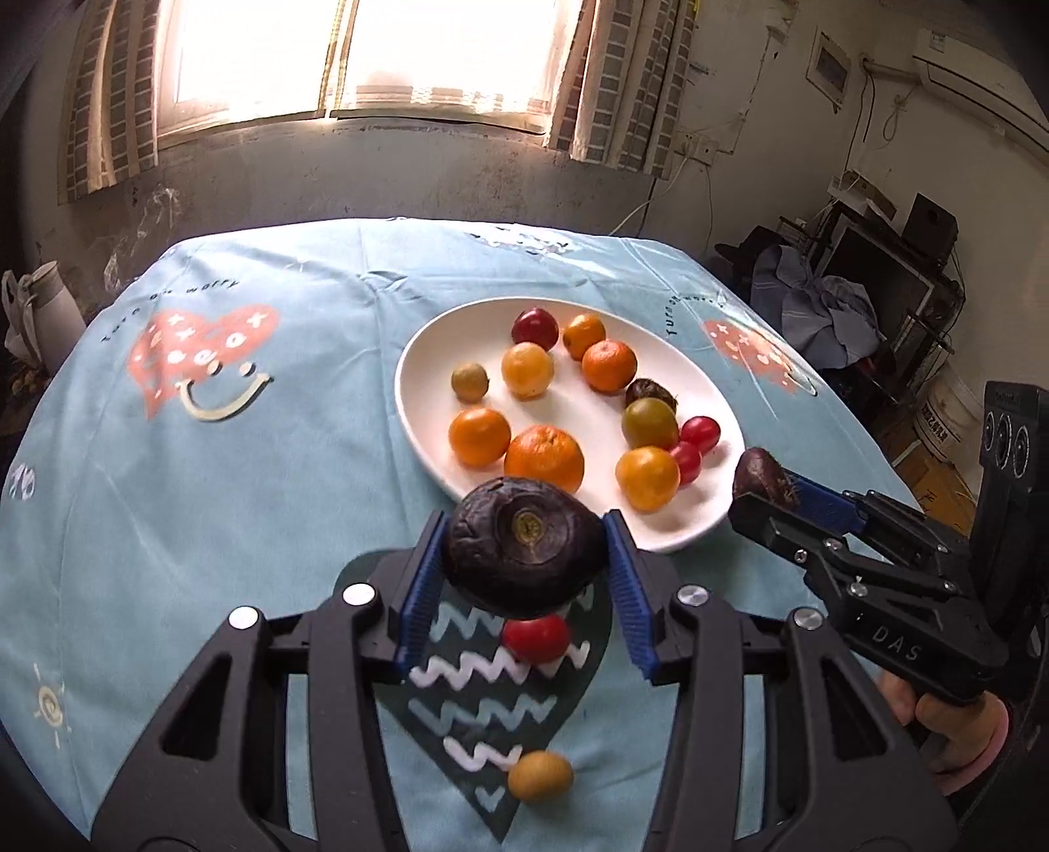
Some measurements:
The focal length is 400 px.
Query: If the arm drove the camera straight at either of the small yellow fruit located at (467,377) or the wrinkled dark fruit located at (522,545) at the same speed, which would leave more time to stop before impact?
Result: The small yellow fruit.
Query: If the photo is cropped starting at the lower edge, would the small yellow fruit located at (467,377) be removed before the wrinkled dark fruit located at (522,545)?
Result: No.
Query: If the wrinkled dark fruit located at (522,545) is ranked as more distant from the camera than the small yellow fruit located at (467,377), is that ranking wrong or correct?
Result: Wrong.
